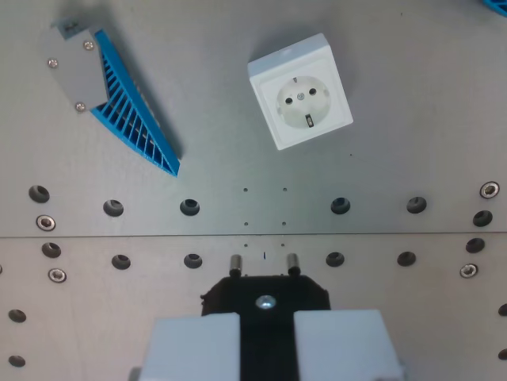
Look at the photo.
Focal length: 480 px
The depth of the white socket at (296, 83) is 35.6 centimeters.
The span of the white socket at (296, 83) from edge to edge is 6.0 centimeters.
